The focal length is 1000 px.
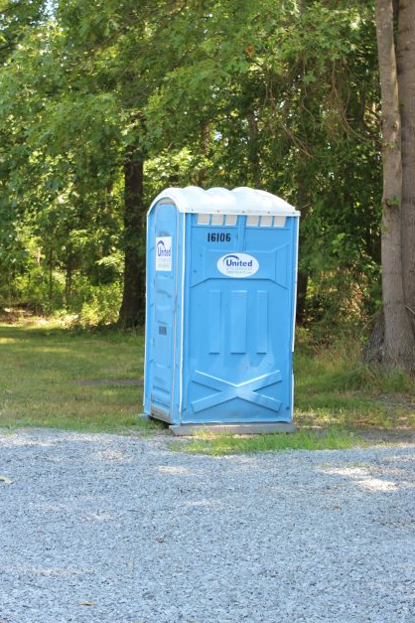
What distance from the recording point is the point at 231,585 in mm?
5165

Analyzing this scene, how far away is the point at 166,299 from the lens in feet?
34.0

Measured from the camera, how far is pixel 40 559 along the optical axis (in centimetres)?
556

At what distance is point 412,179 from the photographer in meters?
14.0

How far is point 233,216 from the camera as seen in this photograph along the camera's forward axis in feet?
33.2

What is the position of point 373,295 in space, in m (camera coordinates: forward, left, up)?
(15.00, -2.47, 0.23)

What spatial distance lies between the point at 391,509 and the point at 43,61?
10562 mm

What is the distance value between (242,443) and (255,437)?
433mm

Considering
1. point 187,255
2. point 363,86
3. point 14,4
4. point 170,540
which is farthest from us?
point 14,4

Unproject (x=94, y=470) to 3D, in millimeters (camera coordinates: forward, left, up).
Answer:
(8144, 920, -1296)

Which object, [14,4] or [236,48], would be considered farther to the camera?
[14,4]

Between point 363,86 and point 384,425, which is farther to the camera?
point 363,86

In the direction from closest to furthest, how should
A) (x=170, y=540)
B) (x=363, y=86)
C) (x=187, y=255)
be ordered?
(x=170, y=540), (x=187, y=255), (x=363, y=86)

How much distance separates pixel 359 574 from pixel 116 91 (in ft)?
37.7

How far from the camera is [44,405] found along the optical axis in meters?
11.8

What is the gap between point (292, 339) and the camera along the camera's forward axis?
34.7ft

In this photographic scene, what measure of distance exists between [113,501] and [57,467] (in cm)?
132

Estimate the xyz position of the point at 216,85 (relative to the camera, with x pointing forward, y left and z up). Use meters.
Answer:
(14.33, -0.13, 3.18)

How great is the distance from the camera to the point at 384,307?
13.8m

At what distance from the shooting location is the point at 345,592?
5.08m

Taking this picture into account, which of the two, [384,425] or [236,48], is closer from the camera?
[384,425]

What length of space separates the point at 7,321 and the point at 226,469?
2088 cm

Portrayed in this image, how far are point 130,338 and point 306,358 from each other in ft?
21.4
